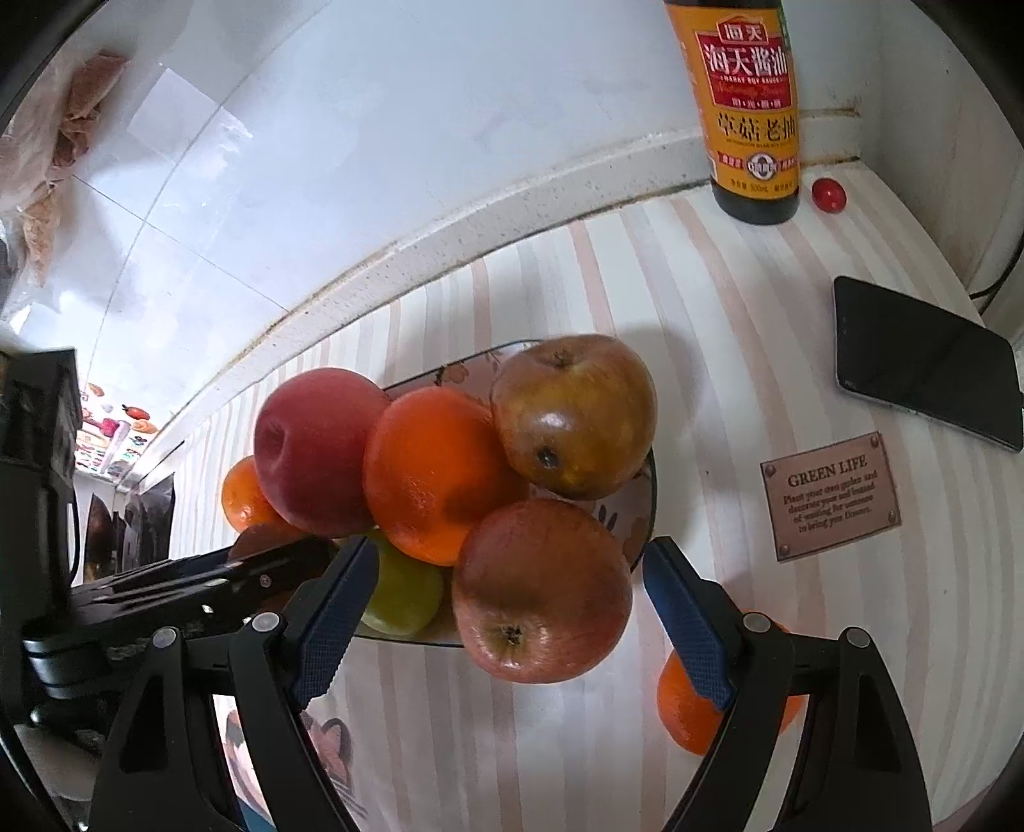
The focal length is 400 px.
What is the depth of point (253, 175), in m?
0.192
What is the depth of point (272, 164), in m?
0.188
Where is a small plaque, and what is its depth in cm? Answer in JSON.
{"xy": [833, 495], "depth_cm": 14.0}
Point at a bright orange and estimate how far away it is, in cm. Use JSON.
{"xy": [435, 466], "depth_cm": 15.1}
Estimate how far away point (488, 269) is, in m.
0.283
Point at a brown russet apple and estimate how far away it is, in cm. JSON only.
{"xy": [574, 406], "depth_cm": 12.1}
